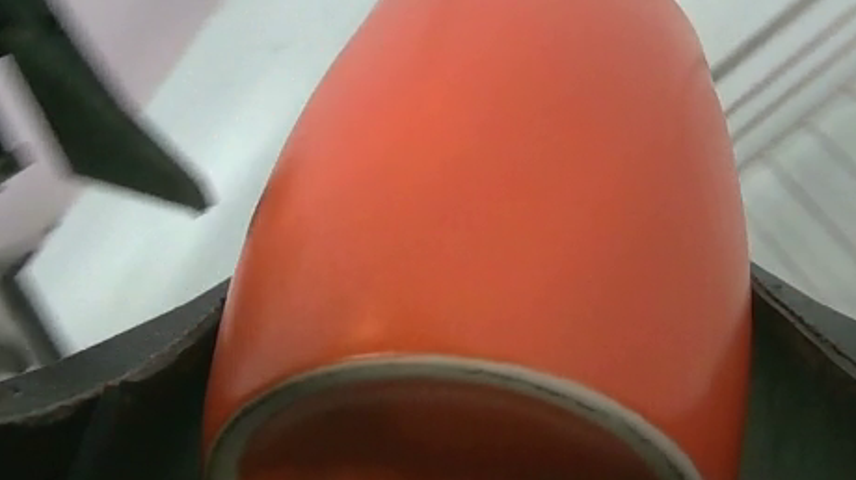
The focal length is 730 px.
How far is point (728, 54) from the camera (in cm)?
46.5
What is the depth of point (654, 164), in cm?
10.1
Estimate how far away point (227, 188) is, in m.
0.614
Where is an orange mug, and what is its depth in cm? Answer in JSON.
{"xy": [484, 226], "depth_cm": 8.8}
